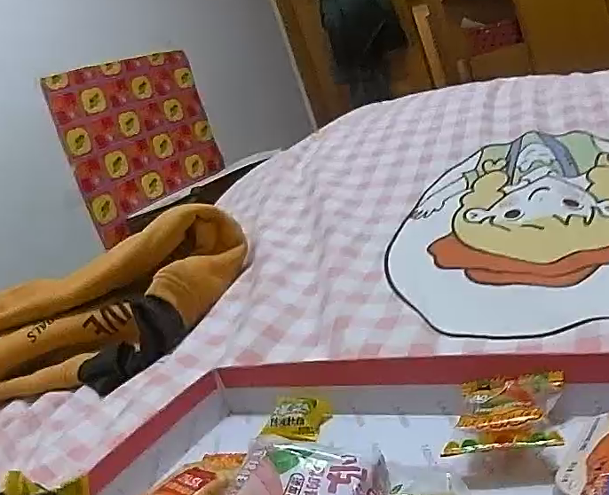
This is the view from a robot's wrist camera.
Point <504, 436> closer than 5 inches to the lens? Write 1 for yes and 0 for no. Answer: 0
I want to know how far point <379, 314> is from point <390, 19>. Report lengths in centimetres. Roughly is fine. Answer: ~284 centimetres
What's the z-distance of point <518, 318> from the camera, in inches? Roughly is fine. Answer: ~13 inches
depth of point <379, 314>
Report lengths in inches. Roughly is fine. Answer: ~15 inches
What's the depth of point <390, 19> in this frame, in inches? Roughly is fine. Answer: ~112 inches
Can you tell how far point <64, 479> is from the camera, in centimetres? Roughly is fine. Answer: ~33 centimetres
